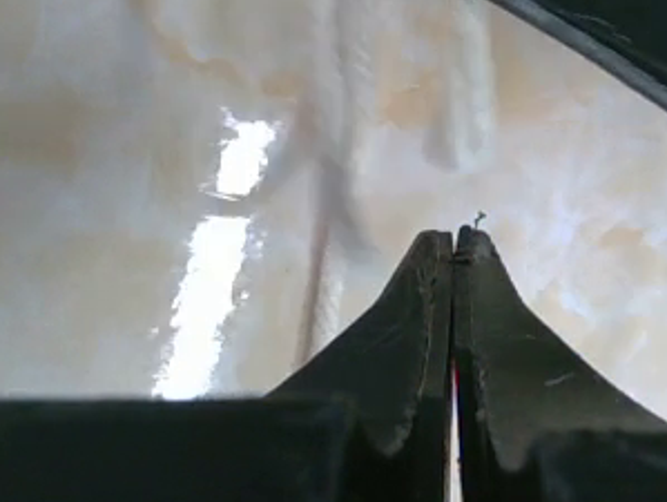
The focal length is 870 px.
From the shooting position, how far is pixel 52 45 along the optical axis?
16.9 cm

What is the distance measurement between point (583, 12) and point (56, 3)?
0.098 metres

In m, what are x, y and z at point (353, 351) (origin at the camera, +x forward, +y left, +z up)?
(0.094, -0.002, -0.010)

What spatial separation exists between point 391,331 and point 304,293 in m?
0.112

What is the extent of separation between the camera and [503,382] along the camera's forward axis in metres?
0.083

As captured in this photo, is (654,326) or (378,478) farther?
(654,326)

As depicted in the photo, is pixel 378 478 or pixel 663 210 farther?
pixel 663 210

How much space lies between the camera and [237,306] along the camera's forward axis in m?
0.202

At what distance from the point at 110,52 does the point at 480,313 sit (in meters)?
0.105

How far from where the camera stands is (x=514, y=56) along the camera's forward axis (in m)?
0.226

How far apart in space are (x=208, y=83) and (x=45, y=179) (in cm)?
3.7

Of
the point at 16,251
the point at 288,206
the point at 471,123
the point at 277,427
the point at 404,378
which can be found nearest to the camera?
the point at 277,427

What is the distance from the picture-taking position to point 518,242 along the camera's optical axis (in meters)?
0.241

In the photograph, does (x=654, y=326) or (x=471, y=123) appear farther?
(x=654, y=326)

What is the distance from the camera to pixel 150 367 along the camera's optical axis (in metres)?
0.195

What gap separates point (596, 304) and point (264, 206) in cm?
11.8

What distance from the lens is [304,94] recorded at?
19.8 centimetres

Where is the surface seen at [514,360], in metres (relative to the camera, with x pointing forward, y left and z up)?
(0.089, -0.018, -0.011)

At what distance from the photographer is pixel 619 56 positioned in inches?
5.42

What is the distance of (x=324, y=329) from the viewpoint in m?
0.215

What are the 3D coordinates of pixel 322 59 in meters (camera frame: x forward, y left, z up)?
(0.197, 0.003, 0.044)

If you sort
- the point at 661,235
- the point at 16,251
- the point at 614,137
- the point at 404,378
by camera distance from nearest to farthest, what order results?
the point at 404,378, the point at 16,251, the point at 614,137, the point at 661,235
